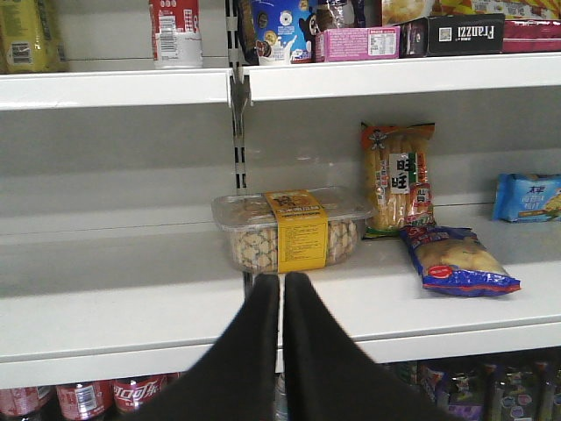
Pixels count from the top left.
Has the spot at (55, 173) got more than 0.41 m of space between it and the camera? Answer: yes
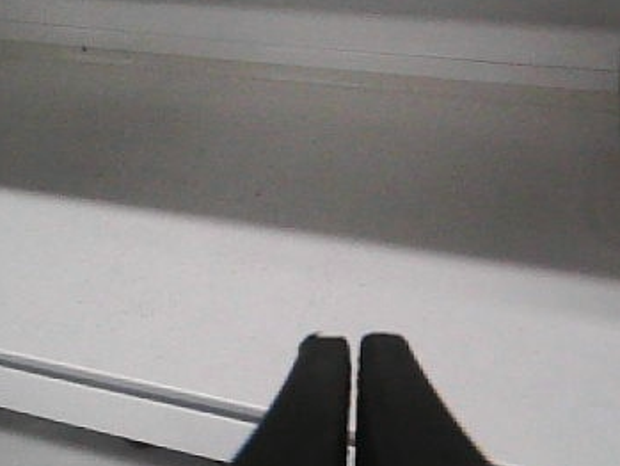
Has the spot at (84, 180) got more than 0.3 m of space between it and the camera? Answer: yes
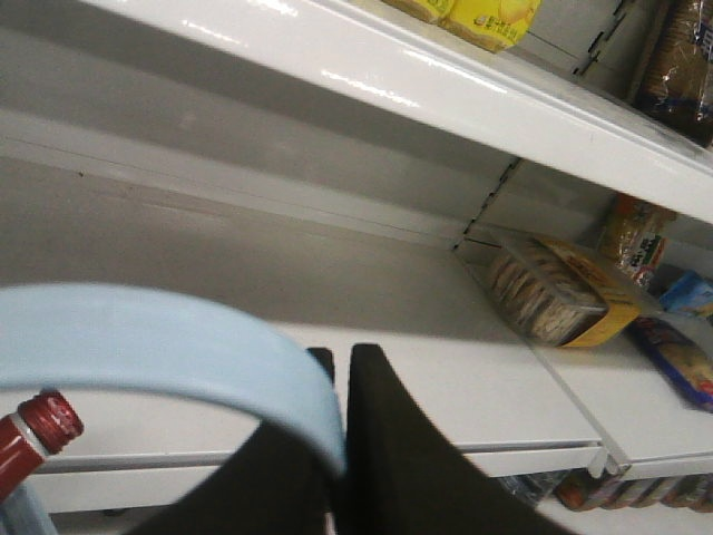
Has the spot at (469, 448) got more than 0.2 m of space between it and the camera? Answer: yes
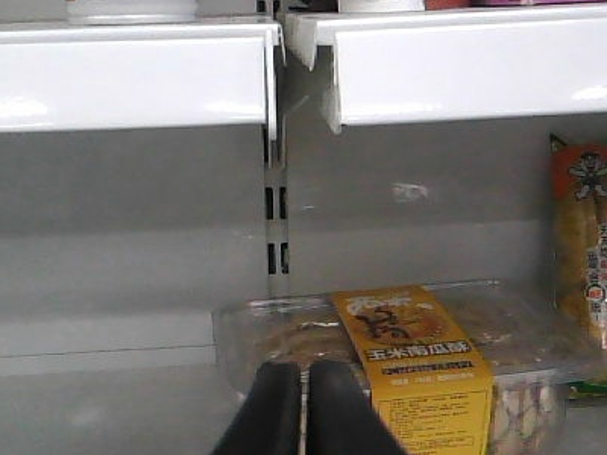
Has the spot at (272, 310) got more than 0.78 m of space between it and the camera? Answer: no
